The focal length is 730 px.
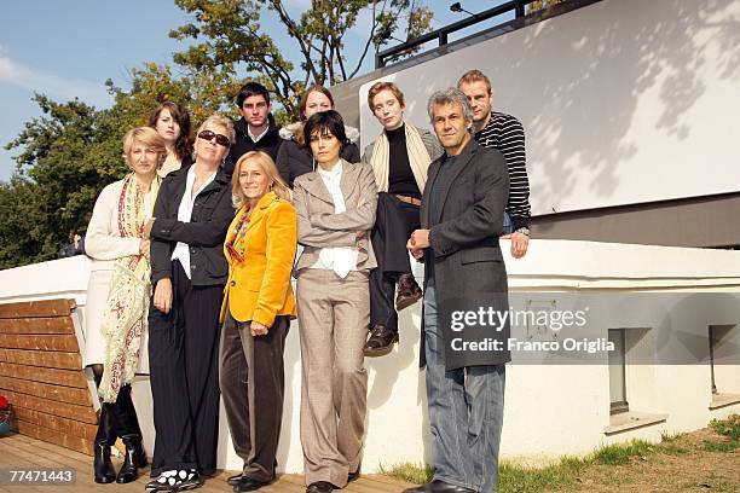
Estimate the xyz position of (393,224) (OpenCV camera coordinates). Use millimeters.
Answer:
(135, -128, 4176)

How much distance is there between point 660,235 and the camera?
10.2 m

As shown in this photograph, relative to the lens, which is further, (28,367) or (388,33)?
(388,33)

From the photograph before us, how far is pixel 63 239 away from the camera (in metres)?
32.8

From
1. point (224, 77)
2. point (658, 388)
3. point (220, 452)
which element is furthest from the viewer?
point (224, 77)

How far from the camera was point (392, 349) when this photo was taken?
15.0ft

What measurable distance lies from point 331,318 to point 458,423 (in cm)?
92

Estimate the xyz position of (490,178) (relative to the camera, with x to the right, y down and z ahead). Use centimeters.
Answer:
(61, -35, 371)

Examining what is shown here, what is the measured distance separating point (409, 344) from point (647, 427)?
8.54ft

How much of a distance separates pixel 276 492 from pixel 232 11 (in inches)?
851

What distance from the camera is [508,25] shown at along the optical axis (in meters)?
12.2

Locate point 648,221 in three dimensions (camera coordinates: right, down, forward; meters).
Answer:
(3.97, -0.35, 10.41)

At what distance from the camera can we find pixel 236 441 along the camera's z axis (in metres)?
4.38

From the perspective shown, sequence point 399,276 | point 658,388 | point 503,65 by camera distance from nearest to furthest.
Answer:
point 399,276, point 658,388, point 503,65

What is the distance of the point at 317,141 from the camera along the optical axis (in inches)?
167

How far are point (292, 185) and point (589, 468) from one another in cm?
293

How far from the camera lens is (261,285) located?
159 inches

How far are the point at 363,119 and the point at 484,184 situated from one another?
11.7 metres

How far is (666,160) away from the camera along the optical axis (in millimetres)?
10148

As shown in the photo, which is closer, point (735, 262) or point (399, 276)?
point (399, 276)

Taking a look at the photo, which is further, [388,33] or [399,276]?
[388,33]

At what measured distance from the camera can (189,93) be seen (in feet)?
79.1

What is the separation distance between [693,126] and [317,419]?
781cm
